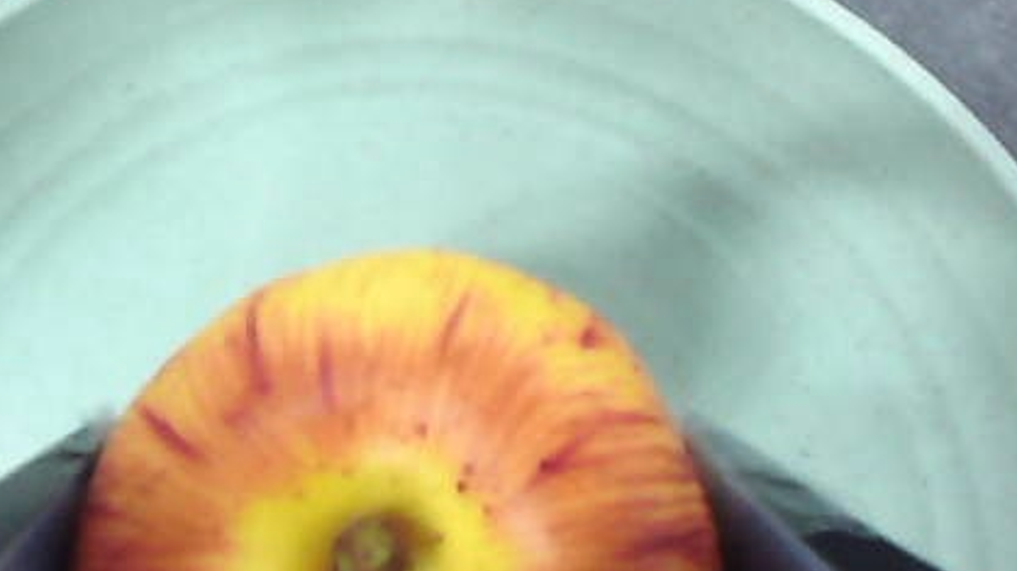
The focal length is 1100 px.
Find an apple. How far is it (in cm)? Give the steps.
Pixel: (406, 501)
Opposite edges: (79, 538), (715, 538)
Size in pixels = 715 - 79 = 636 px
Actual size ≈ 6.1 cm
Depth = focal length × actual size / size in pixels = 1100 × 6.1 / 636 = 10.6 cm
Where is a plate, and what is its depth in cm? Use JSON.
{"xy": [264, 86], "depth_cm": 18.3}
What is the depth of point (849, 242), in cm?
16.3
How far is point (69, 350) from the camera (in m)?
0.179
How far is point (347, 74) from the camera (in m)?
0.182
